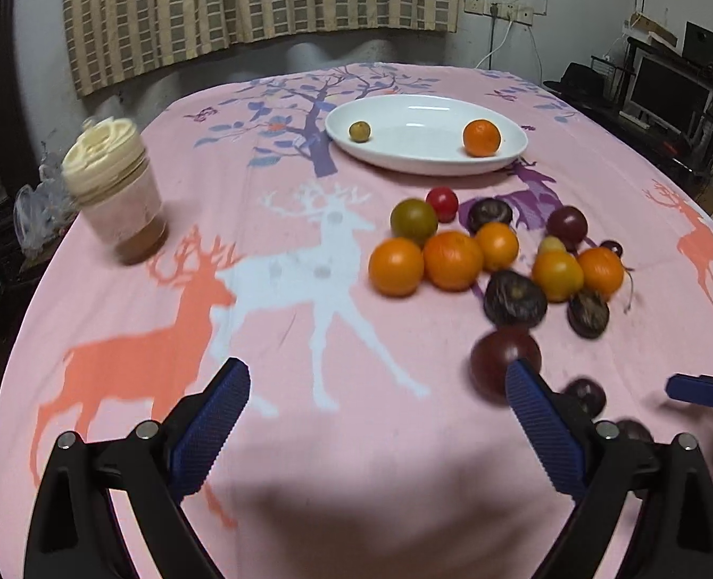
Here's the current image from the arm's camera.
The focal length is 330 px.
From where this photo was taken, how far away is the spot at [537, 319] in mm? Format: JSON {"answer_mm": 188}
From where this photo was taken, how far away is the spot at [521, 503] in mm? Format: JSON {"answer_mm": 126}
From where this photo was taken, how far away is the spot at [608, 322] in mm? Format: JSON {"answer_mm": 193}
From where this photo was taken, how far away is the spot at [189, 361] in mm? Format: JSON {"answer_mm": 193}
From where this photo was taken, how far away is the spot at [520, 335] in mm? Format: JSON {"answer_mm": 158}
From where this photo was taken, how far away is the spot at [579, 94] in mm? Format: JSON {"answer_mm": 912}
